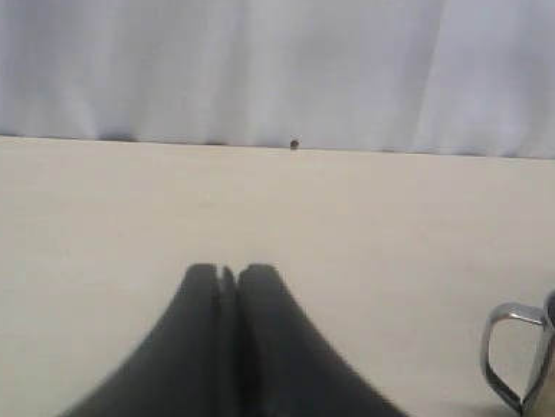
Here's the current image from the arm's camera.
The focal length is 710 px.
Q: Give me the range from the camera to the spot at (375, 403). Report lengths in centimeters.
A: 7.7 centimeters.
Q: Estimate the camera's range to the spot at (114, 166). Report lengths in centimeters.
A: 62.9 centimeters.
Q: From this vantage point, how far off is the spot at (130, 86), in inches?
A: 25.6 inches.
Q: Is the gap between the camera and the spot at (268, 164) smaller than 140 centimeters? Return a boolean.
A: True
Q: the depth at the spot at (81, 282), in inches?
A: 18.8 inches.
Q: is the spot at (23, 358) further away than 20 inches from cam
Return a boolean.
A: False
